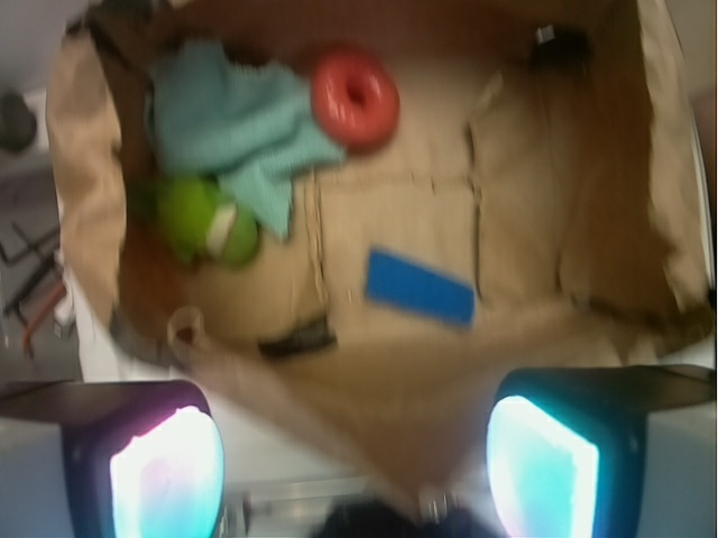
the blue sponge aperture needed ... 3.1 cm
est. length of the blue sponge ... 7.2 cm
